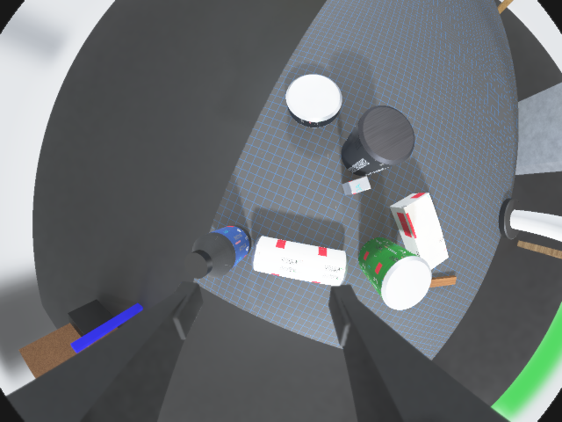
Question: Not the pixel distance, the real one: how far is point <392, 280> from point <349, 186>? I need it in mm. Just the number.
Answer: 128

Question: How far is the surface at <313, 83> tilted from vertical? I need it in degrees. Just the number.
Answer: 90

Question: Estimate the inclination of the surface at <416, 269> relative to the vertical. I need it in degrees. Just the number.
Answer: 90

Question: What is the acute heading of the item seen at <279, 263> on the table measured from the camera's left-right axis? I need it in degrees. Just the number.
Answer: 10

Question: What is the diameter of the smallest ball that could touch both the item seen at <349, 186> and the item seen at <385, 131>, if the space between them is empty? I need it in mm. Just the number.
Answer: 5

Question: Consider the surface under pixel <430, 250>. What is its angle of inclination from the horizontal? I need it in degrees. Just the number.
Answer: 0

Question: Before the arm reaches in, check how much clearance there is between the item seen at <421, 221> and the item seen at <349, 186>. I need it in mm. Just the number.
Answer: 56

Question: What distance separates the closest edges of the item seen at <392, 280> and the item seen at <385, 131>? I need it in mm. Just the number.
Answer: 98

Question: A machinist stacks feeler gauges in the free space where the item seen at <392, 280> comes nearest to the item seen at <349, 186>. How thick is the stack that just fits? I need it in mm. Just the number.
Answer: 79

